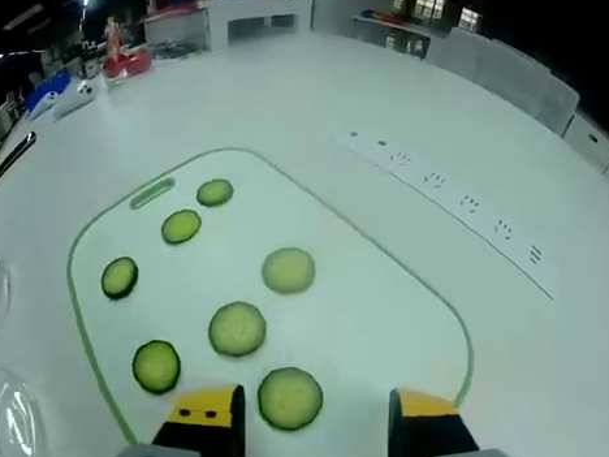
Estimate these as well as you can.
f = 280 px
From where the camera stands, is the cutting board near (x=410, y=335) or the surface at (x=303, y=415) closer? The cutting board near (x=410, y=335) and the surface at (x=303, y=415) differ in depth, and the closer of them is the surface at (x=303, y=415).
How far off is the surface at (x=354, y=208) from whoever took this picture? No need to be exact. Measured from the camera, the surface at (x=354, y=208) is 21 centimetres away.
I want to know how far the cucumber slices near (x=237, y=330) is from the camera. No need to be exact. Along the camera's viewing axis, the cucumber slices near (x=237, y=330) is 14 centimetres out.
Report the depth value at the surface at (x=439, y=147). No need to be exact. The surface at (x=439, y=147) lies at roughly 29 centimetres from the camera.
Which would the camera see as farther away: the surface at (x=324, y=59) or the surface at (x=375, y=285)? Between the surface at (x=324, y=59) and the surface at (x=375, y=285), the one lying at greater depth is the surface at (x=324, y=59).
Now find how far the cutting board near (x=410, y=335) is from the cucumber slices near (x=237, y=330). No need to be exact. The 3D distance between the cucumber slices near (x=237, y=330) and the cutting board near (x=410, y=335) comes to 10 centimetres.
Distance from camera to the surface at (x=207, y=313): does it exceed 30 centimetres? No
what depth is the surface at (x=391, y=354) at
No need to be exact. From where the picture was taken, the surface at (x=391, y=354) is about 13 centimetres away.
